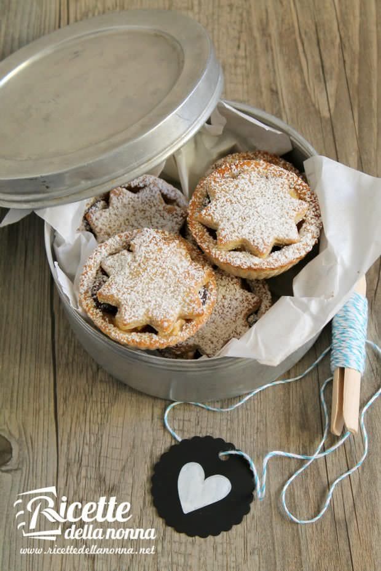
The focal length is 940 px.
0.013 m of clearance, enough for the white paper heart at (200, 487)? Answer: No
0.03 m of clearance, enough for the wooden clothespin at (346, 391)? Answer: Yes
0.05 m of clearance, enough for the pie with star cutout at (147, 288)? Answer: No
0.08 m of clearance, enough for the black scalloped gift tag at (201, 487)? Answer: Yes
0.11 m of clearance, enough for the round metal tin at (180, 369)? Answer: No
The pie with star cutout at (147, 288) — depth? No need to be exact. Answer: About 21 in
